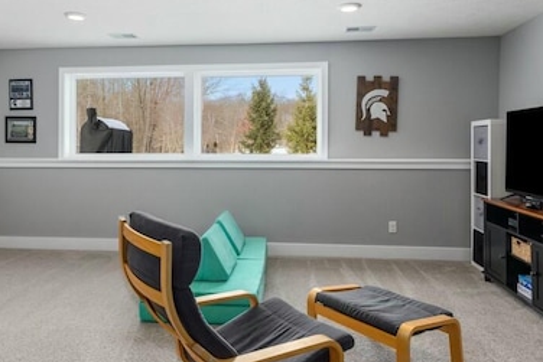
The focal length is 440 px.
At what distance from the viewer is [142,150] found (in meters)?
4.94

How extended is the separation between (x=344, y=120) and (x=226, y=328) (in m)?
3.00

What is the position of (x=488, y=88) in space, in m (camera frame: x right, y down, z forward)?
(2.22, -0.96, 4.52)

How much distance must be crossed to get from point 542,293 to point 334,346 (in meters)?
2.04

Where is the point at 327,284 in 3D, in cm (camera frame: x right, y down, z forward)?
(47, 87, 389)

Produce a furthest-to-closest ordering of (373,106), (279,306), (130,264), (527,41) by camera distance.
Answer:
(373,106)
(527,41)
(279,306)
(130,264)

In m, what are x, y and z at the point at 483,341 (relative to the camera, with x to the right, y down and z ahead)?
(1.29, 0.97, 2.87)

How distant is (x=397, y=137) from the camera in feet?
15.3

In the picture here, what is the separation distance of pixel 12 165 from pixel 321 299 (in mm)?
4025

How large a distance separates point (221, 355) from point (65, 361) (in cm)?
137

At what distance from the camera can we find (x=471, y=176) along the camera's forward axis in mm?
4504

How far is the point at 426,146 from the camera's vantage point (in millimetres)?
4631

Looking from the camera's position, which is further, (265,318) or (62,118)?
(62,118)

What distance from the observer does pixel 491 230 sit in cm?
383

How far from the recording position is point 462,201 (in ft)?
15.2

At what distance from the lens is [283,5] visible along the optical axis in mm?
3302

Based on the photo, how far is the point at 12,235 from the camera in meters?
4.92

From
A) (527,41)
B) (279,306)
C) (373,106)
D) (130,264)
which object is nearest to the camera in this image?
(130,264)

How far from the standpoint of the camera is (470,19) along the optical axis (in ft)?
12.4

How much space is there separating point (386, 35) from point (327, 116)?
3.30 ft

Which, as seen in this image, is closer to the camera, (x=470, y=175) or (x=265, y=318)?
(x=265, y=318)

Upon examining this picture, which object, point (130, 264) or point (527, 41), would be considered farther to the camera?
point (527, 41)

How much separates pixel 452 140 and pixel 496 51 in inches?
39.5
